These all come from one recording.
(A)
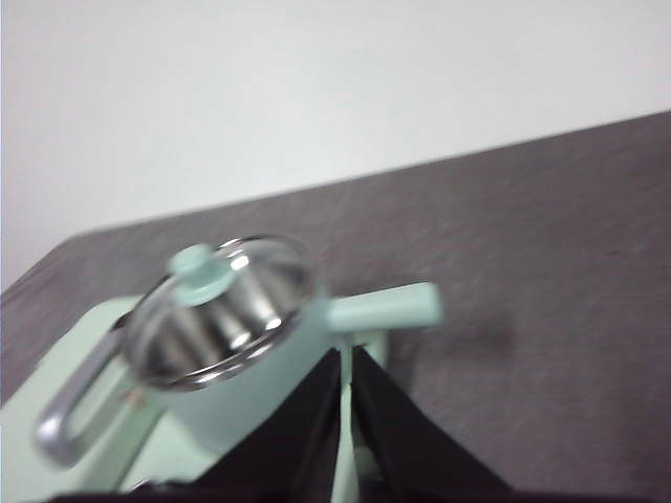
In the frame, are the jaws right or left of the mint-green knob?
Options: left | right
right

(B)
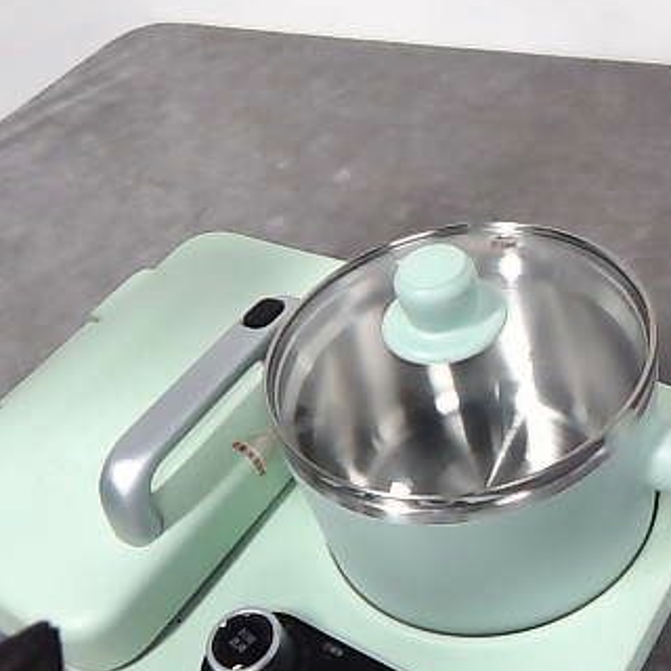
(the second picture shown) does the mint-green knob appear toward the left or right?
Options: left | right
right

